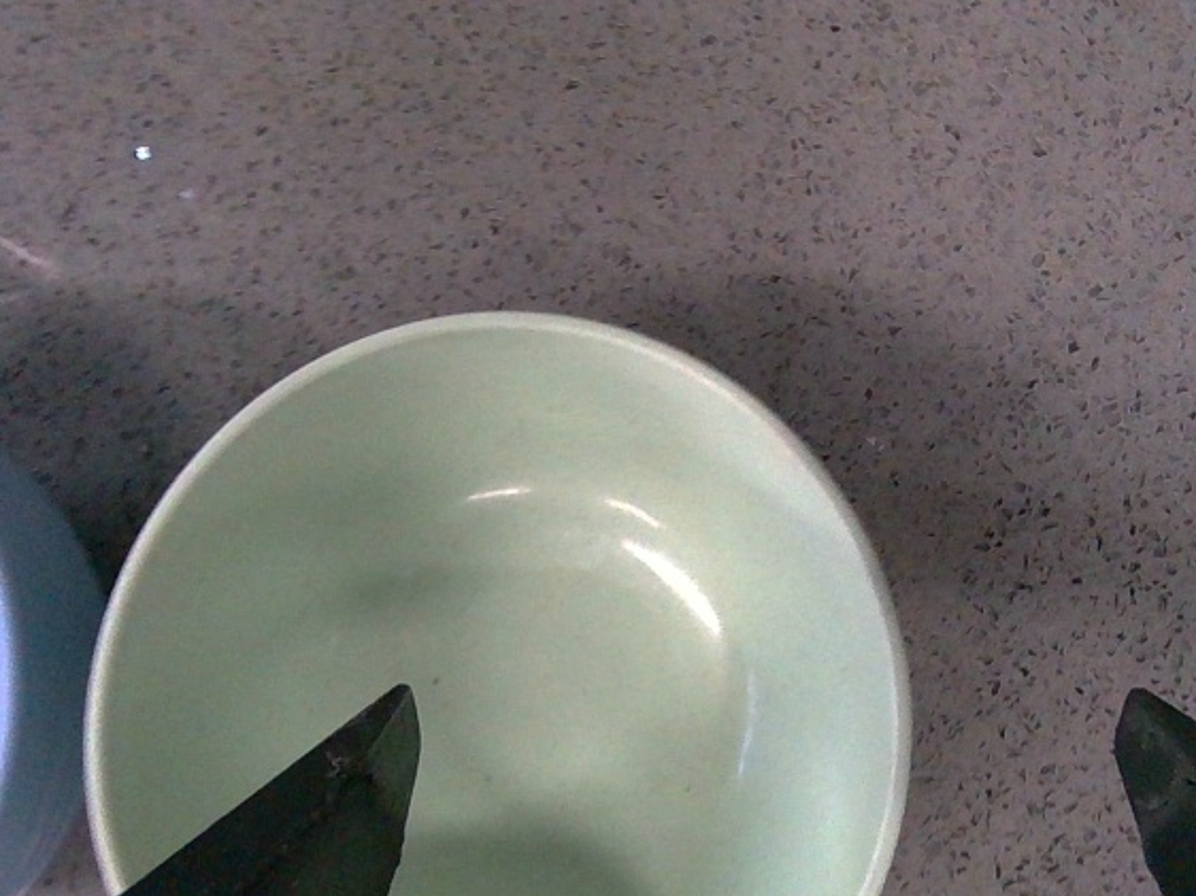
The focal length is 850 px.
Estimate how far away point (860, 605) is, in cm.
12.8
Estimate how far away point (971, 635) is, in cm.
18.0
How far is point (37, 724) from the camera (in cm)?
15.2
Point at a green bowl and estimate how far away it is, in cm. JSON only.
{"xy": [526, 518], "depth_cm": 17.6}
